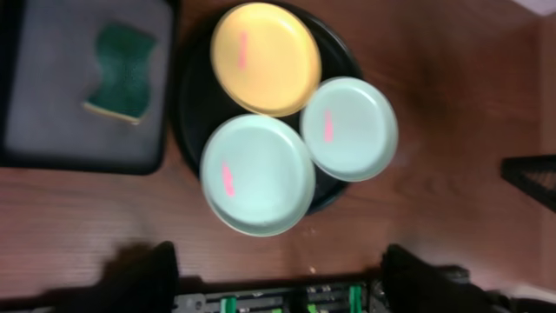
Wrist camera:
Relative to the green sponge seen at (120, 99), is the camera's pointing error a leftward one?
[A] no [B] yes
A
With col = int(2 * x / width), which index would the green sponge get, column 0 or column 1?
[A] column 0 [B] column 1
A
